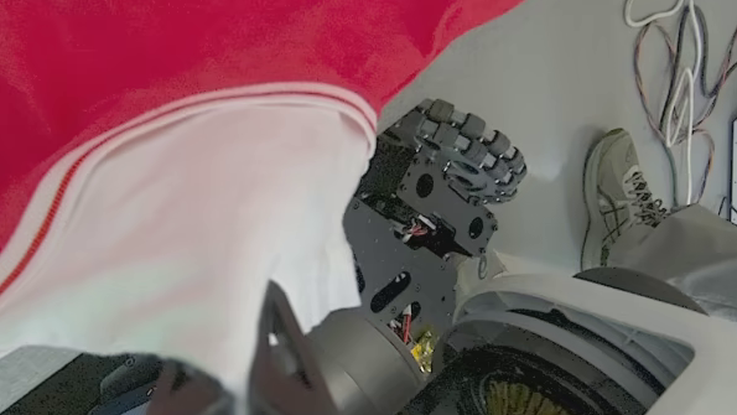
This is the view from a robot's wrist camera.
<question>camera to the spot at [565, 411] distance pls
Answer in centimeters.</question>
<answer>34.3 centimeters</answer>
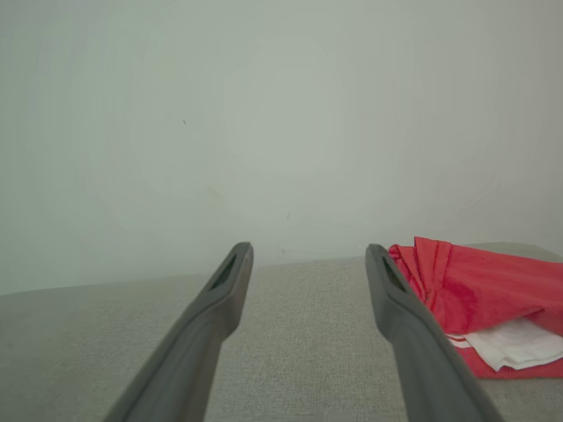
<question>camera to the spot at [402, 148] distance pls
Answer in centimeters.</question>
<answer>58.9 centimeters</answer>
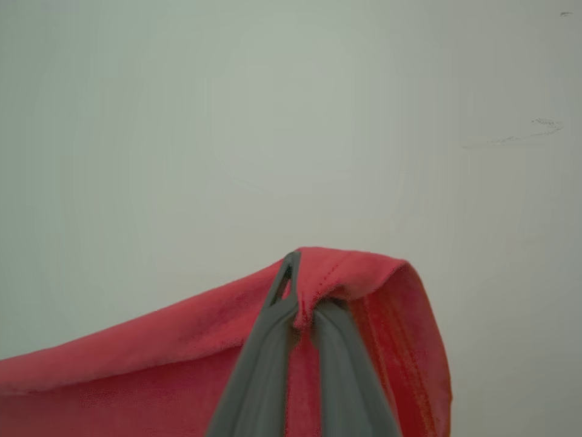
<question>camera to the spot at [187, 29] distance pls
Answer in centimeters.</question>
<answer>45.2 centimeters</answer>
